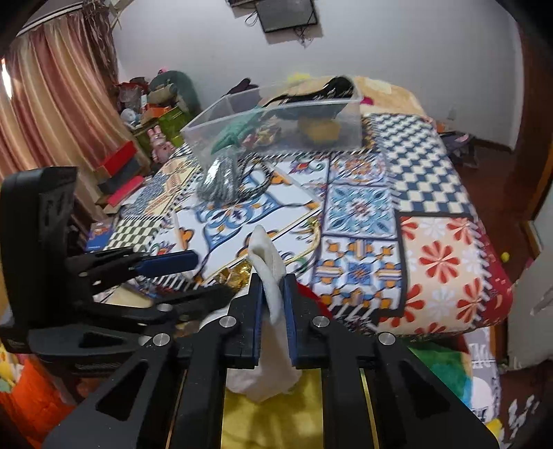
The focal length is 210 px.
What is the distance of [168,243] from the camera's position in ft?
0.76

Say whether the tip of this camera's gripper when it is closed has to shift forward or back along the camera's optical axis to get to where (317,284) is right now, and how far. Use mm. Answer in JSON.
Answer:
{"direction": "forward", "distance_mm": 21}

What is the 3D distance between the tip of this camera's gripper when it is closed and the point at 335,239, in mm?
72

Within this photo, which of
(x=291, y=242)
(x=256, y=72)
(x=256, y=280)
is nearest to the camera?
(x=256, y=280)

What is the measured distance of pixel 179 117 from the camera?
1.51 meters

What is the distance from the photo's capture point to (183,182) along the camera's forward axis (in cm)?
32.1

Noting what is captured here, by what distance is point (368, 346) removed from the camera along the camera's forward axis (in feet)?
0.21

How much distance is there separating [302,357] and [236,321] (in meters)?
0.03

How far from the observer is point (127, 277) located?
0.14 metres

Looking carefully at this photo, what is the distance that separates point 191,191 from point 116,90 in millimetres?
2198

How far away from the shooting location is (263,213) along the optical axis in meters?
0.21

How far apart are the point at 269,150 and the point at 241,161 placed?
4.7 cm

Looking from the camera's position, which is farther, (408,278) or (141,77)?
(141,77)

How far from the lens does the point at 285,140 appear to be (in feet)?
0.86

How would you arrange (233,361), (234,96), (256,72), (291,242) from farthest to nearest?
(256,72) → (234,96) → (291,242) → (233,361)

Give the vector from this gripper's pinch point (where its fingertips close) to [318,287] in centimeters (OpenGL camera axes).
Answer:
(3.3, -0.6, -1.9)

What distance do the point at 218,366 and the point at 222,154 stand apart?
0.837 feet

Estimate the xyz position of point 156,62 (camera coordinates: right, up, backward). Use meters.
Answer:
(-1.071, 1.568, -1.323)

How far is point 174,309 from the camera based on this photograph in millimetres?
107

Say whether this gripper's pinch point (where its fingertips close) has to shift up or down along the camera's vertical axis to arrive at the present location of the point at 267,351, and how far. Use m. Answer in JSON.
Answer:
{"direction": "down", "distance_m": 0.027}

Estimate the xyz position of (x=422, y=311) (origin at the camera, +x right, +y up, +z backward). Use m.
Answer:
(0.106, -0.057, -0.112)

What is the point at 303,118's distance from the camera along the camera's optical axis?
0.746 feet

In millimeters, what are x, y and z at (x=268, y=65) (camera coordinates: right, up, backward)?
(-14, 1257, -1283)

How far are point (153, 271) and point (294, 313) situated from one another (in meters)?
0.13

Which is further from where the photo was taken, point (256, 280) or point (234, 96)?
point (234, 96)

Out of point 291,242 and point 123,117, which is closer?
point 291,242

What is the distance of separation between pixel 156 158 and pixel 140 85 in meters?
1.14
